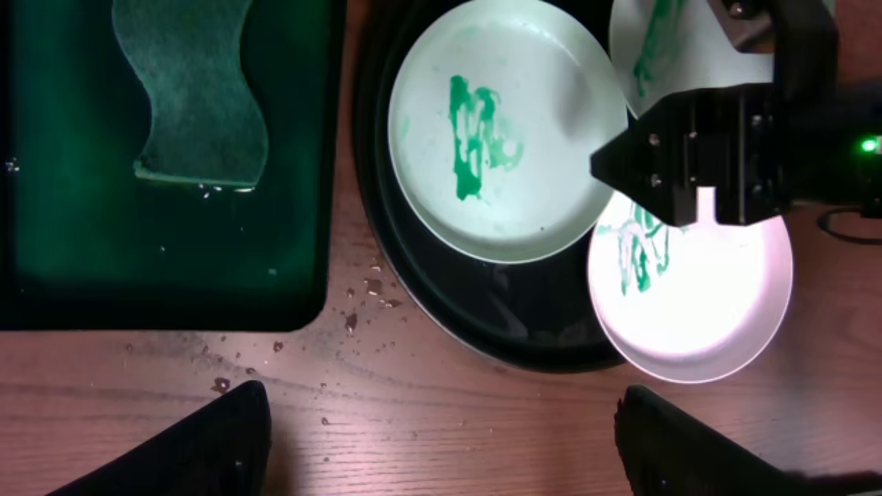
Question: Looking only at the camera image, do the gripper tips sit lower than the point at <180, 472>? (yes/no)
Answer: No.

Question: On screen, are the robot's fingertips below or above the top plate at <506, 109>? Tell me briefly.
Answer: In the picture, the robot's fingertips are below the top plate at <506, 109>.

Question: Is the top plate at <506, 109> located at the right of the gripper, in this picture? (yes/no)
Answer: Yes.

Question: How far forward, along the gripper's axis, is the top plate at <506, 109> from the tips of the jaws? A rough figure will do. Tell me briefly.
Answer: 11 in in the pointing direction.

